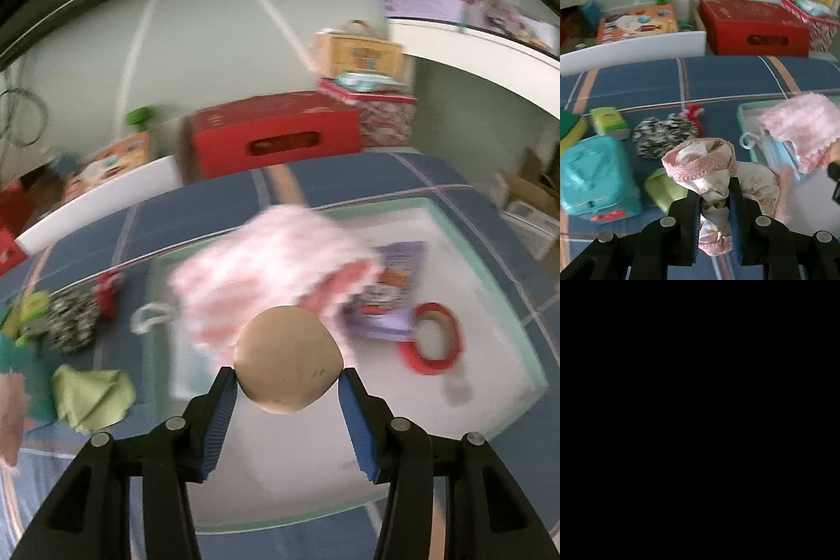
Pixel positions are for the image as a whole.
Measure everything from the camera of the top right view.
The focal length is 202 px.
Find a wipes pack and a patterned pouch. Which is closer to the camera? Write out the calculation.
Wipes pack: pixel (597, 175), depth ~ 16.8 cm
Patterned pouch: pixel (664, 133), depth ~ 25.0 cm
Depths: 16.8 < 25.0
Closer: wipes pack
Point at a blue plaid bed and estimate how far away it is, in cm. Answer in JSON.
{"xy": [647, 77], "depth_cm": 38.0}
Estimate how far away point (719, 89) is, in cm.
37.3
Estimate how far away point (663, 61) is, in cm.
41.9
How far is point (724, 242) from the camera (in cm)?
11.0
